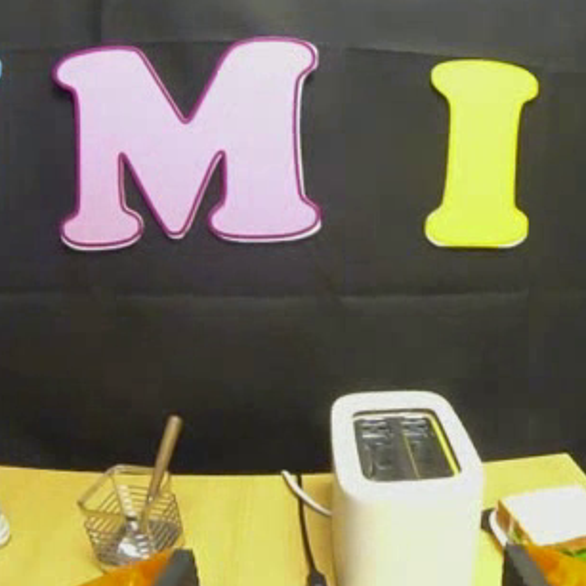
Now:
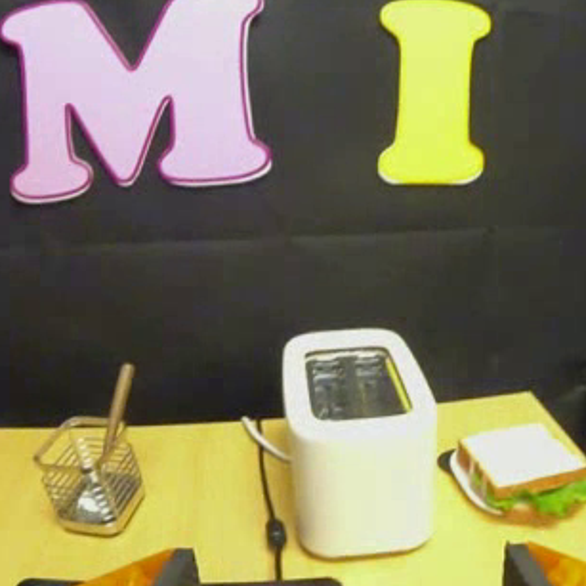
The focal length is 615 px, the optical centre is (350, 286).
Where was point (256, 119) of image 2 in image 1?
[307, 178]
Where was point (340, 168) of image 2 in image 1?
[388, 229]
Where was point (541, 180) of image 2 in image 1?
[583, 243]
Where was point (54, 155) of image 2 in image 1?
[106, 204]
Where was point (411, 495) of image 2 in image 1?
[452, 552]
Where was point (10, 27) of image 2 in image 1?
[66, 72]
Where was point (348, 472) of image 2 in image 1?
[391, 528]
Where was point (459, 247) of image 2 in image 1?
[502, 309]
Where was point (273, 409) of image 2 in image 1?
[321, 466]
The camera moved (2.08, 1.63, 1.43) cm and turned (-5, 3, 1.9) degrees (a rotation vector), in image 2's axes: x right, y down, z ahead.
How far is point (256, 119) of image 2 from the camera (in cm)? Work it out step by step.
Match in image 1: (307, 178)
Lens distortion: too large to triangulate
Depth ~ 85.9 cm
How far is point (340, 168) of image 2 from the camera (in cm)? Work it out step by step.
Match in image 1: (388, 229)
Lens distortion: too large to triangulate
Depth ~ 90.8 cm
